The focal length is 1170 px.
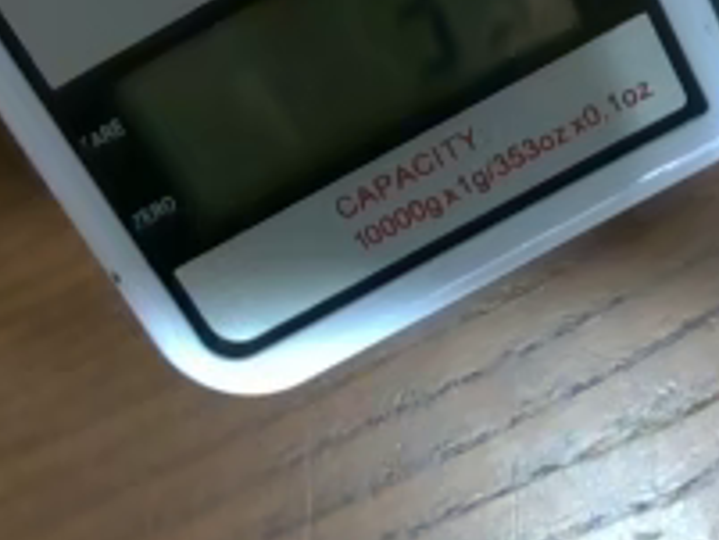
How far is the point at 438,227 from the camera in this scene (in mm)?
143

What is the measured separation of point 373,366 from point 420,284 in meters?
0.02

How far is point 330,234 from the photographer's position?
0.470 feet

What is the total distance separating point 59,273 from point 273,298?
0.118 ft

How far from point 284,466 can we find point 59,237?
1.74 inches

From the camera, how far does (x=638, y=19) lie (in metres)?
0.14

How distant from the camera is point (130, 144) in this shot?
0.462 feet

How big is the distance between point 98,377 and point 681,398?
82mm

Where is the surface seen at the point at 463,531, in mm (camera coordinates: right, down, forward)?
(15, 38, 167)

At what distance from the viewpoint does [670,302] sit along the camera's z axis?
15.9 centimetres

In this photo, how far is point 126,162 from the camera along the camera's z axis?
14.2cm

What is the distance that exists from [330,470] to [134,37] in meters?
0.07

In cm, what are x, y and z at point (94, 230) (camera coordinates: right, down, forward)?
(-3.1, -0.5, 14.4)

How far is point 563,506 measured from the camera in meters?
0.17

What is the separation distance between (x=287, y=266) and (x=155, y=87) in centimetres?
2.6

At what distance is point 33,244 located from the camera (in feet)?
0.54

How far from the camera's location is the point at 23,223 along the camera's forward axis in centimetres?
16.4

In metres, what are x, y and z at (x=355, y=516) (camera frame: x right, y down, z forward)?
(0.000, 0.036, 0.168)
